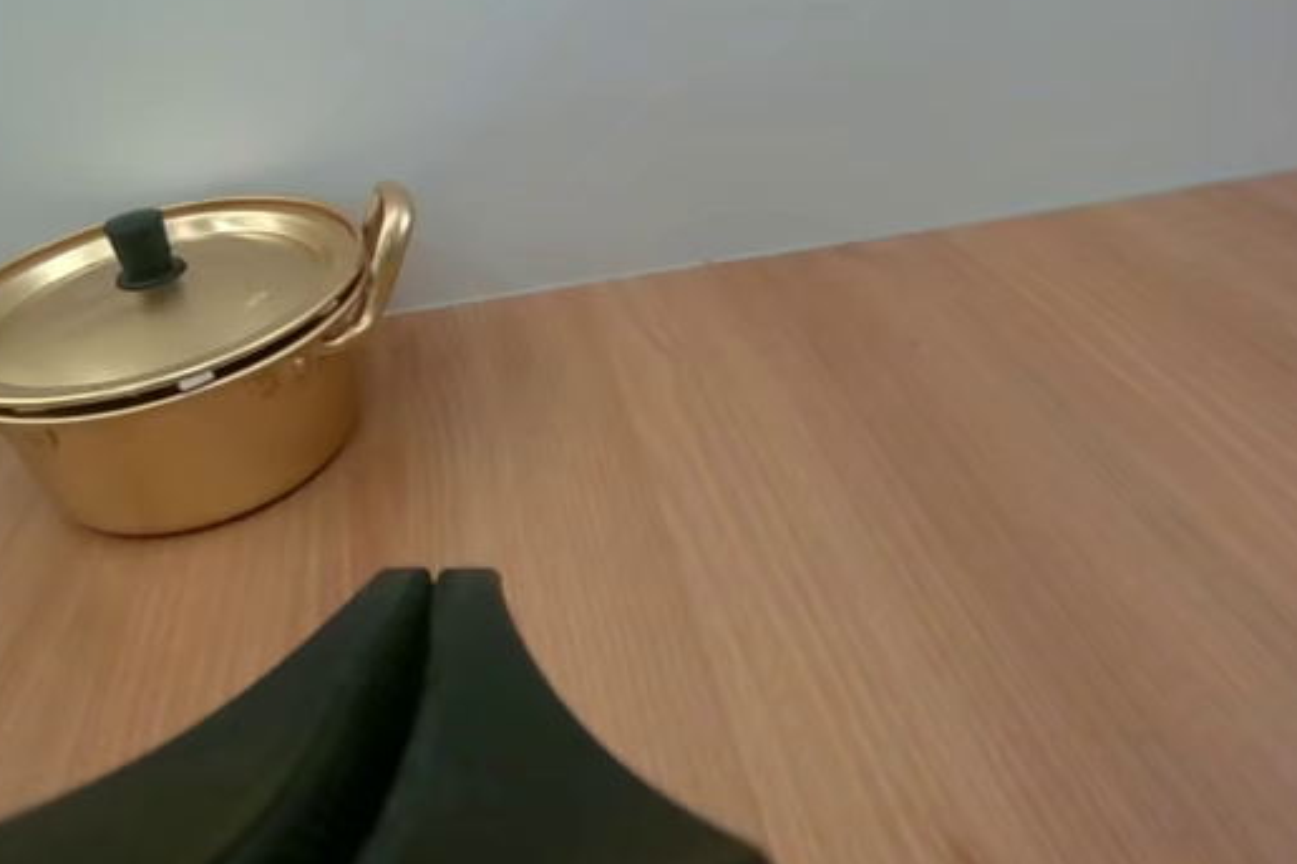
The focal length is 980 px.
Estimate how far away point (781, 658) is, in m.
0.281
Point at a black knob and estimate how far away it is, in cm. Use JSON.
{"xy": [149, 263], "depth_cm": 38.4}
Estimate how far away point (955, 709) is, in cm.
25.9
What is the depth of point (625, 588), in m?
0.314
